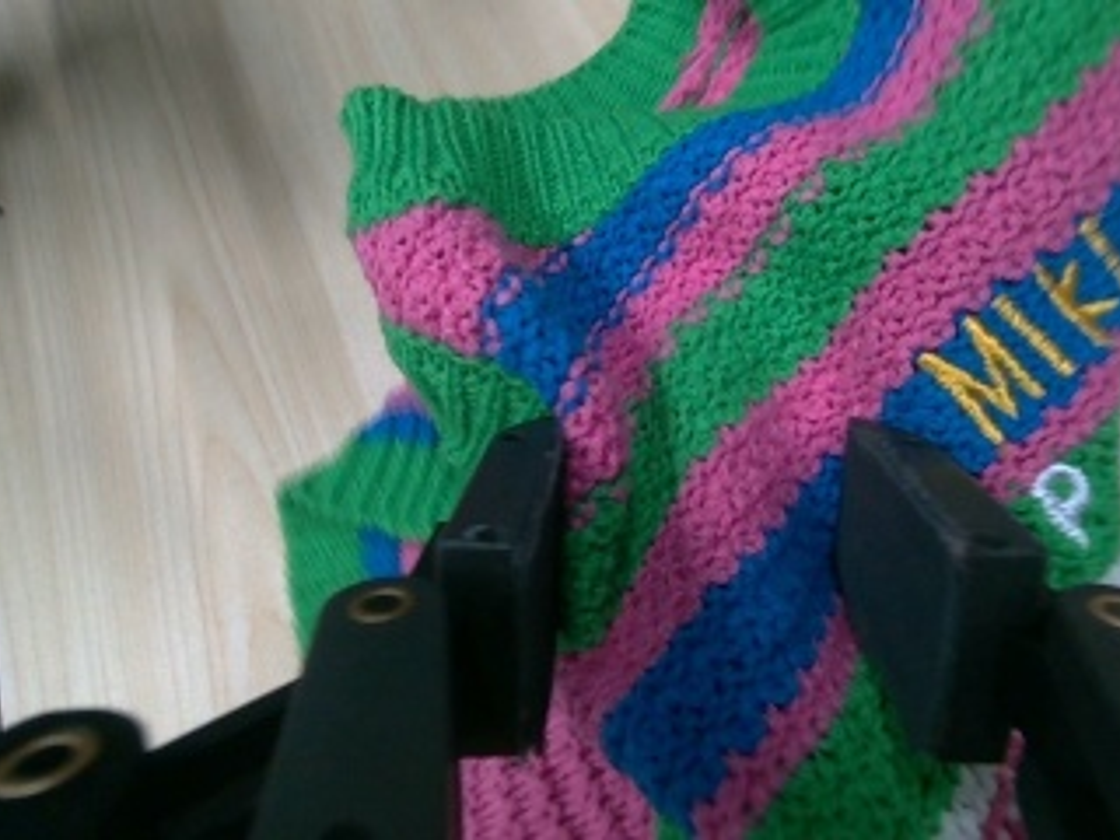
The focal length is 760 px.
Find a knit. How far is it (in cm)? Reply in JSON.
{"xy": [792, 229], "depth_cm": 10.1}
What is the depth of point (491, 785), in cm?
9.8
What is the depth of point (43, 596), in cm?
17.2
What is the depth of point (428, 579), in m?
0.07
